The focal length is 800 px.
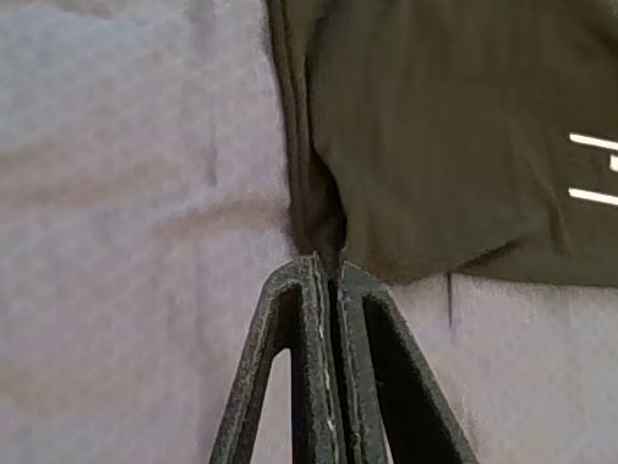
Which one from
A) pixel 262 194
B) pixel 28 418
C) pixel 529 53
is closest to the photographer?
pixel 28 418

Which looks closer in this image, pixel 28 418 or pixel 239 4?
pixel 28 418

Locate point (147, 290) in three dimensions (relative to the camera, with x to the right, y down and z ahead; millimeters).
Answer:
(-55, 20, 263)

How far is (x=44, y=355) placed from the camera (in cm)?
24.0

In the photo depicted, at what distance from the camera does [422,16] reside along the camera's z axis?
332mm

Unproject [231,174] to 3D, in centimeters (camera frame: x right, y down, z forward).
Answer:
(-2.8, -2.0, 28.5)

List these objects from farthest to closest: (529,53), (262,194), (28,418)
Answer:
(529,53) > (262,194) > (28,418)

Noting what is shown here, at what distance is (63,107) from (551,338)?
23.9 centimetres

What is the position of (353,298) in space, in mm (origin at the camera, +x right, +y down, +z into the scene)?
(6, 9, 109)

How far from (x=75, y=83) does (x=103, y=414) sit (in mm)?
107

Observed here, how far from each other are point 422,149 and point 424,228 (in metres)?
0.032

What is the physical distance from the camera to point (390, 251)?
0.311 m

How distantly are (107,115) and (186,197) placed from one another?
3.8cm

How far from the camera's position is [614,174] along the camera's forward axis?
1.292 ft

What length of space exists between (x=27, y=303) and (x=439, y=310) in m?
0.172

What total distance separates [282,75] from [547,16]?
0.138 m

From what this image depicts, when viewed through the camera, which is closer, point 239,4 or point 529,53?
point 239,4

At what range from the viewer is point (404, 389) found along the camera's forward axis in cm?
10.0

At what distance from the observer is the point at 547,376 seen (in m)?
0.365

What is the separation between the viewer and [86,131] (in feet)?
0.840

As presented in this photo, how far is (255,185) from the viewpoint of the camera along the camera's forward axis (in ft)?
0.950

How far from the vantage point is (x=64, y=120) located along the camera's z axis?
25.2 cm
